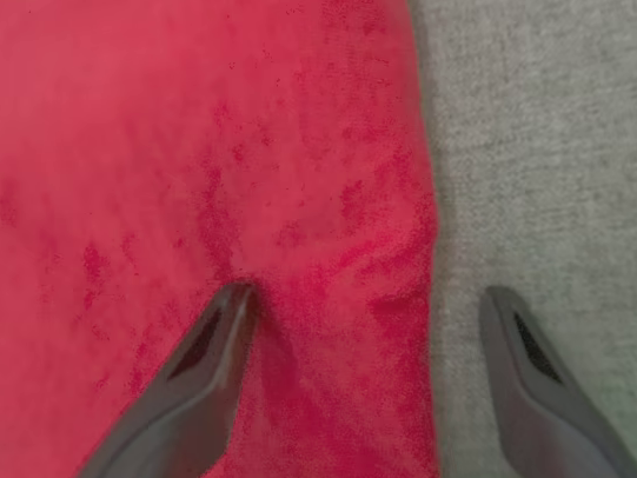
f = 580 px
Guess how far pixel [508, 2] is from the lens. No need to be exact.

~0.10m

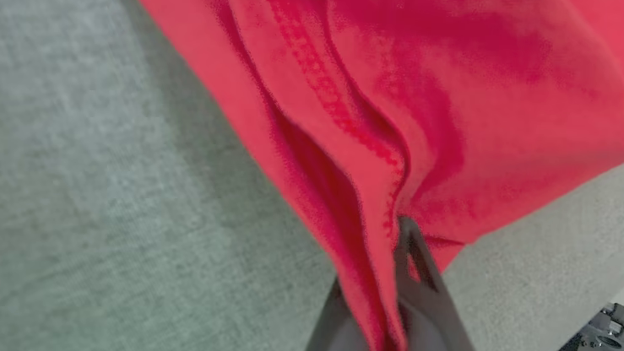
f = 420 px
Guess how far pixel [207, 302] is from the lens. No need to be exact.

~0.10m

